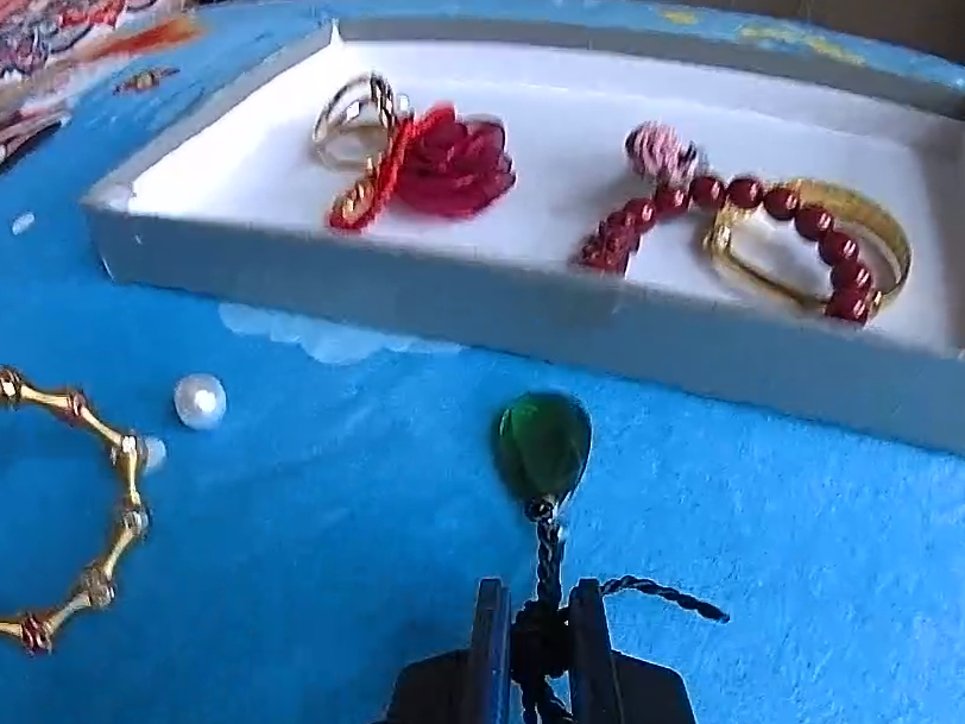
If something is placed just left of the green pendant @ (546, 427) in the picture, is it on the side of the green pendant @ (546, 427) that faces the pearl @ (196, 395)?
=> Yes.
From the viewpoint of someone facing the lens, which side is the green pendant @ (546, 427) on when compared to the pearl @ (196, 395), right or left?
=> Left.
